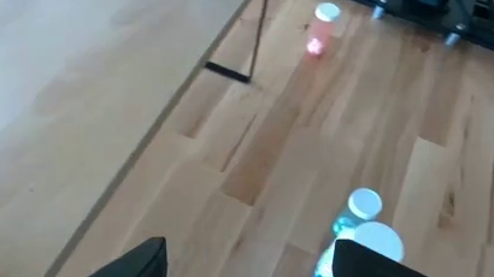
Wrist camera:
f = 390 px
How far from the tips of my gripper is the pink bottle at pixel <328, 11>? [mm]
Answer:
Approximately 433 mm.
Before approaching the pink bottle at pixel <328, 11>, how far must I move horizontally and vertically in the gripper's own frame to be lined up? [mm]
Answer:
Move 113 mm right and 97 mm up.
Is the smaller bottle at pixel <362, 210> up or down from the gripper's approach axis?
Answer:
Move the gripper down.
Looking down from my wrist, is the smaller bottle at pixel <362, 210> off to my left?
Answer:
Nope
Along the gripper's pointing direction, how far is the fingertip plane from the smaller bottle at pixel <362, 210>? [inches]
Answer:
Around 8.2 in to go.
